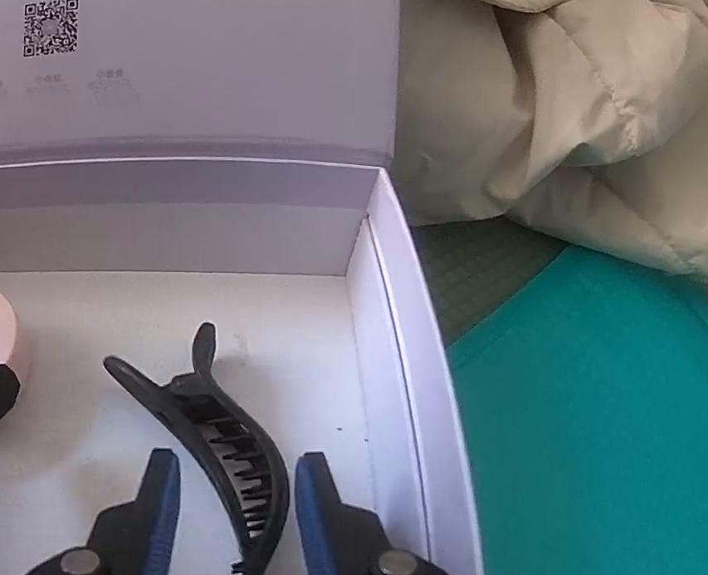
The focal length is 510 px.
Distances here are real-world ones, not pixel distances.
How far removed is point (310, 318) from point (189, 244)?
0.173 ft

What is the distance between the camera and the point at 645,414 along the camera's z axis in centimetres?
20.4

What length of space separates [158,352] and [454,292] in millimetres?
124

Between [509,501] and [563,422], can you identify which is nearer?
[509,501]

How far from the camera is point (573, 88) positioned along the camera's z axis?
7.46 inches

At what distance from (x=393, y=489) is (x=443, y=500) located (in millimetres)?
30

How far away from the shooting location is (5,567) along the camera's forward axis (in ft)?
0.358

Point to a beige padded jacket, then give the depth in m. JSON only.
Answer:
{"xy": [570, 31], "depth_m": 0.193}

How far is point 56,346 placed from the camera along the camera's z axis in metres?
0.159

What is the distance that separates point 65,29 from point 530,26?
18.3 cm

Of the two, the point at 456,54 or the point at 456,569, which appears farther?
the point at 456,54

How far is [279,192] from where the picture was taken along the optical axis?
6.70 inches

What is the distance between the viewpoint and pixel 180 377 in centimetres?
14.4

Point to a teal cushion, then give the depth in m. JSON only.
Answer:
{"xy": [653, 503], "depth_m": 0.179}

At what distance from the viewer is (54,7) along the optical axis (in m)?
0.125

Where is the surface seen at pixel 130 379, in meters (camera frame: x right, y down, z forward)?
(-0.069, 0.029, 0.145)

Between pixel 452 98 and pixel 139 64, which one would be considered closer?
pixel 139 64

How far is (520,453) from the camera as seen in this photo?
17.9cm

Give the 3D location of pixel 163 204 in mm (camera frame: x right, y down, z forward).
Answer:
(-64, -29, 165)
